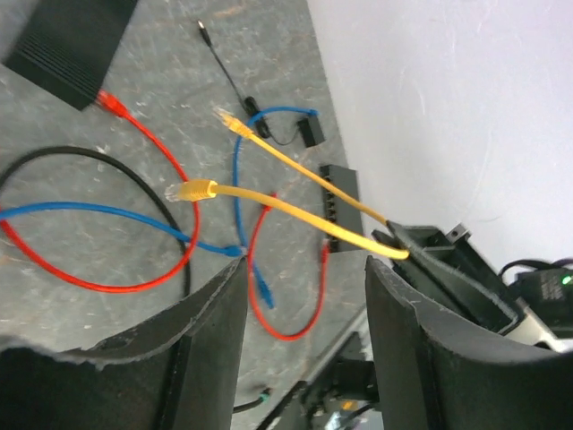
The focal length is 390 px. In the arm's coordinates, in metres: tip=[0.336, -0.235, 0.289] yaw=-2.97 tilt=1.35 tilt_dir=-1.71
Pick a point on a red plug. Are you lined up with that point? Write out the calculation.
Red plug: at (108, 100)
Where the gripper would land if it went straight down: (29, 305)
Offset right in the picture ≈ 0.021 m
Offset up in the picture ≈ 0.192 m
Picture right, in the arm's axes = (cos(yaw), sin(yaw)) = (cos(-2.97), sin(-2.97)) = (-0.985, -0.171)
Picture up, in the arm's axes = (-sin(yaw), cos(yaw)) = (0.171, -0.985)
Move = offset right × picture right + offset up × picture up = 0.021 × (-0.985, -0.171) + 0.192 × (0.171, -0.985) = (0.012, -0.193) m
New position = tip + move = (0.336, -0.235) + (0.012, -0.193) = (0.348, -0.428) m
Length of the move = √(0.012² + (-0.193)²) = 0.193 m
Lined up (within 0.02 m)? 0.193 ≥ 0.02, so no
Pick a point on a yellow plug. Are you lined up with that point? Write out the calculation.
Yellow plug: at (233, 123)
Where the gripper would land if it went straight down: (29, 305)
Offset right in the picture ≈ 0.189 m
Offset up in the picture ≈ 0.255 m
Picture right, in the arm's axes = (cos(yaw), sin(yaw)) = (cos(-2.97), sin(-2.97)) = (-0.985, -0.171)
Picture up, in the arm's axes = (-sin(yaw), cos(yaw)) = (0.171, -0.985)
Move = offset right × picture right + offset up × picture up = 0.189 × (-0.985, -0.171) + 0.255 × (0.171, -0.985) = (-0.143, -0.283) m
New position = tip + move = (0.336, -0.235) + (-0.143, -0.283) = (0.193, -0.518) m
Length of the move = √((-0.143)² + (-0.283)²) = 0.317 m
Lined up (within 0.02 m)? 0.317 ≥ 0.02, so no
